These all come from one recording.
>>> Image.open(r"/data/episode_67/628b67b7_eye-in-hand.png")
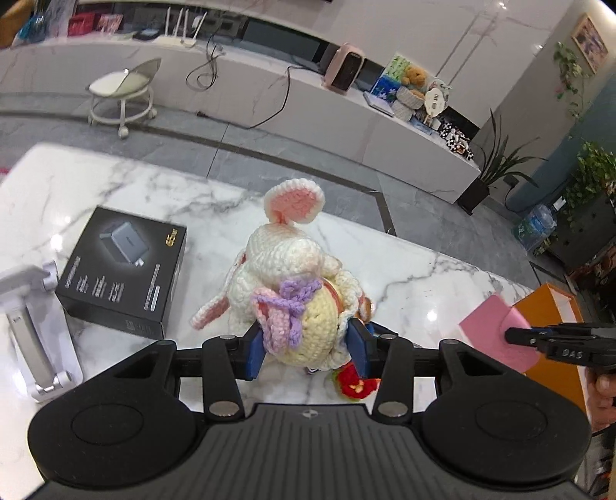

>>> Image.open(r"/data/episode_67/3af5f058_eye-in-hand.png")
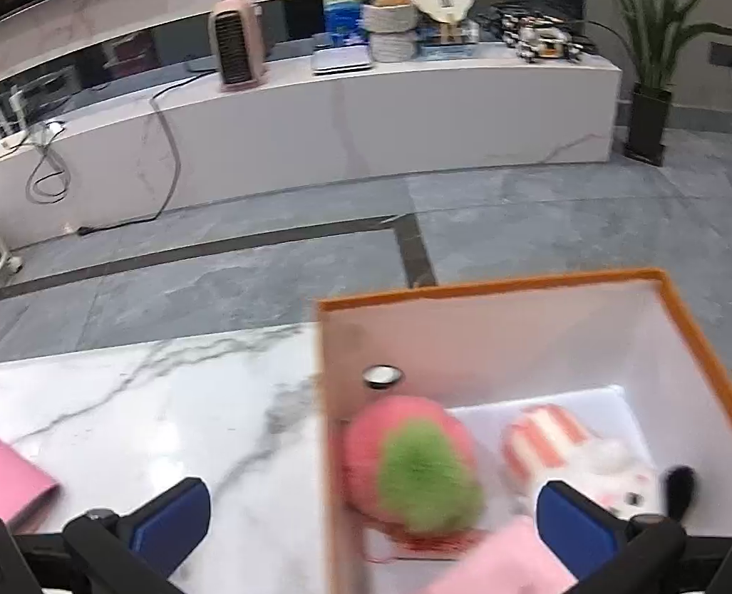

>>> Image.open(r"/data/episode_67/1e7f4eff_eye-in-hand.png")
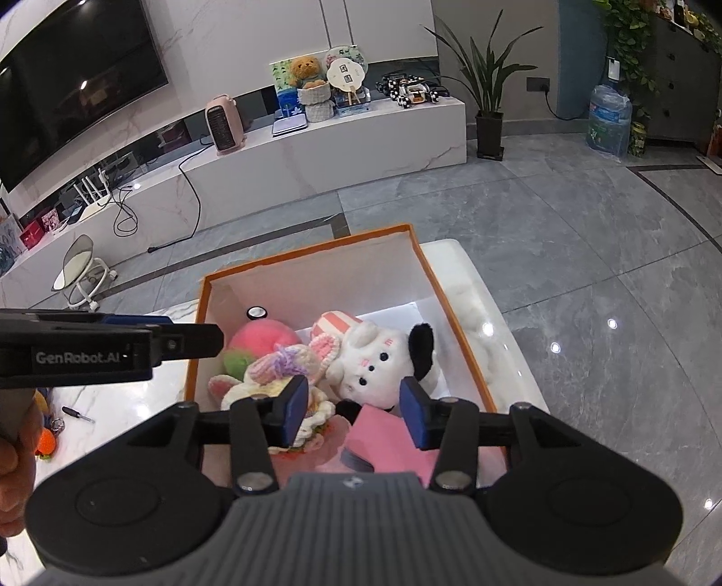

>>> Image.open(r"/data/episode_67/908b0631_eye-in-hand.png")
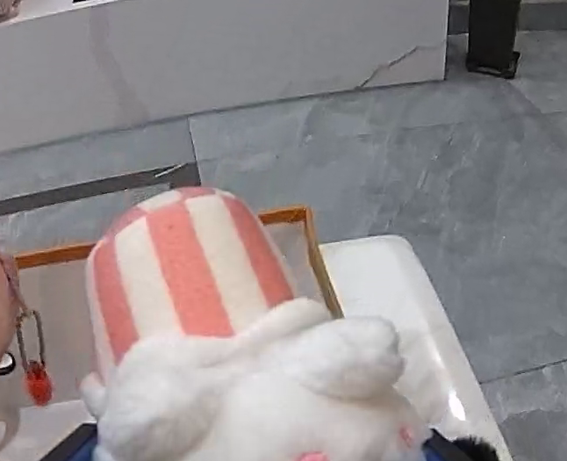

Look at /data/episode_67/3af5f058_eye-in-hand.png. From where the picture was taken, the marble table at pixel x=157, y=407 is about 40 cm away.
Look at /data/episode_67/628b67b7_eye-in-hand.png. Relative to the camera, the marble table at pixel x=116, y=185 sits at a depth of 30 cm.
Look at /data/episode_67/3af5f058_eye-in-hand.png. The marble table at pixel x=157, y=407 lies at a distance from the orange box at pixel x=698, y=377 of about 38 cm.
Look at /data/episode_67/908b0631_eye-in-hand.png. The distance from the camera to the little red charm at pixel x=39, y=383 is 35 cm.
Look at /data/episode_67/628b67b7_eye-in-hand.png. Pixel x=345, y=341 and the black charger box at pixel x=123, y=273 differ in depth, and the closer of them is pixel x=345, y=341.
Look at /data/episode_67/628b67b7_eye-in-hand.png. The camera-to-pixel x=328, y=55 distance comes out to 123 cm.
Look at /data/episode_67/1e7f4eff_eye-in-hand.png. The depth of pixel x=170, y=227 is 137 cm.
